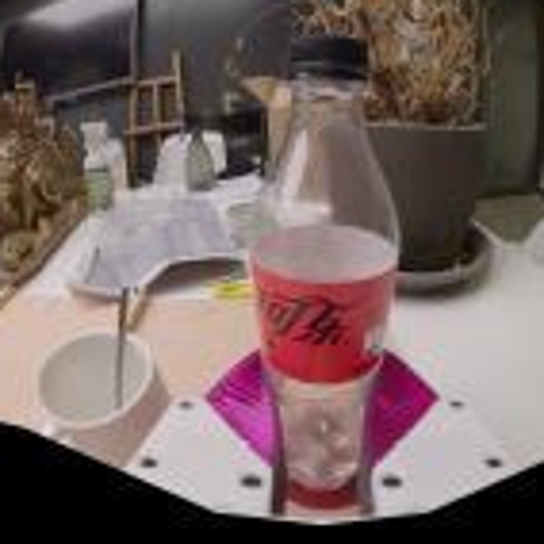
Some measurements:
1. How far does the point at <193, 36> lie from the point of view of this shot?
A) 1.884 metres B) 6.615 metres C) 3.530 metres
A
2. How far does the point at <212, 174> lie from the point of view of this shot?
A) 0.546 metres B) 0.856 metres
B
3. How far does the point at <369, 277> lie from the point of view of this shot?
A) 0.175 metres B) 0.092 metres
B
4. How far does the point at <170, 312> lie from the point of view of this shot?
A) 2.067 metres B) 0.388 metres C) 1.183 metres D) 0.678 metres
B
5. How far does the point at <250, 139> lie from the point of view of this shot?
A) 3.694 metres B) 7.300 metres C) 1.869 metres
C
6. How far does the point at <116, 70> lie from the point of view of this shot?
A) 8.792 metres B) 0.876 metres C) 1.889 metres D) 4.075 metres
C
